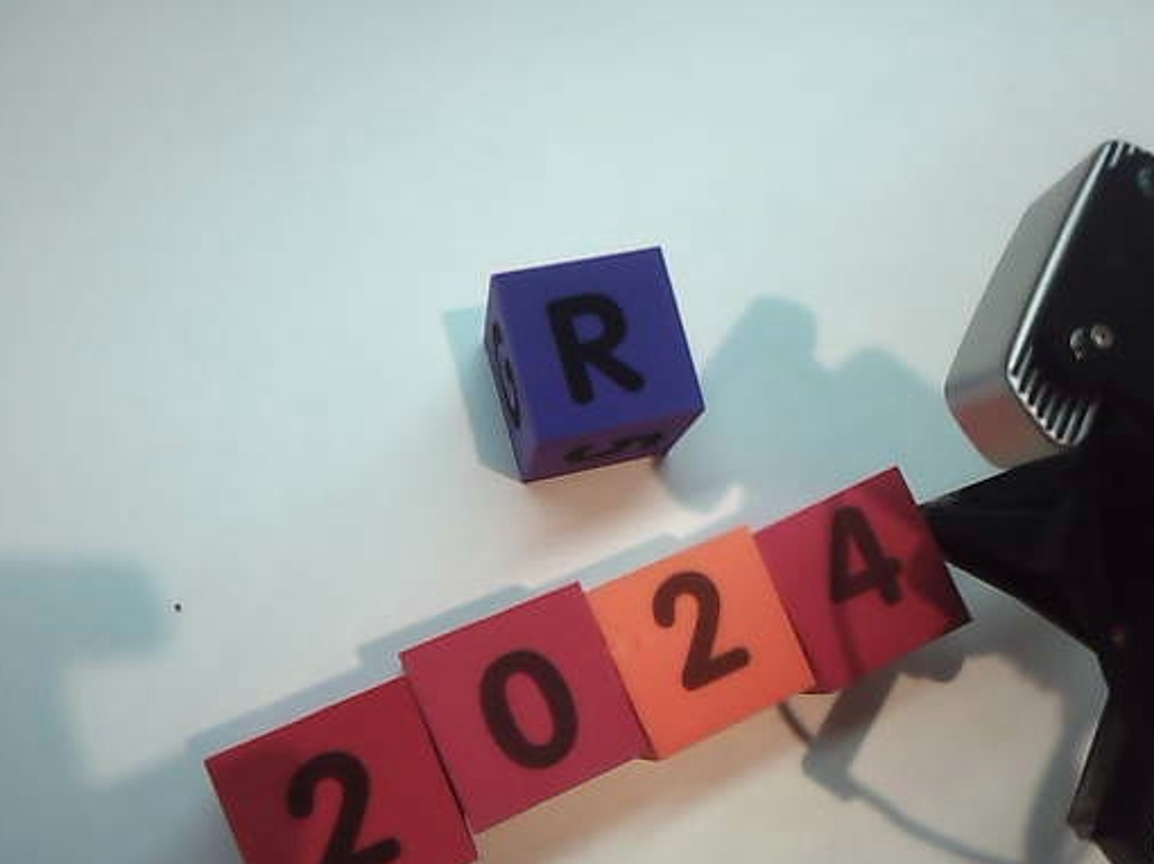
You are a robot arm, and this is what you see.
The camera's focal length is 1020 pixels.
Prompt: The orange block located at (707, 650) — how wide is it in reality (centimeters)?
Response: 4.9 cm

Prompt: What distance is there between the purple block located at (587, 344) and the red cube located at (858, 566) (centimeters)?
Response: 10.0 cm

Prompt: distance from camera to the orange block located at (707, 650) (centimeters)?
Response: 28.2 cm

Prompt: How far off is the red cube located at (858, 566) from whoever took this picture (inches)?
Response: 11.7 in

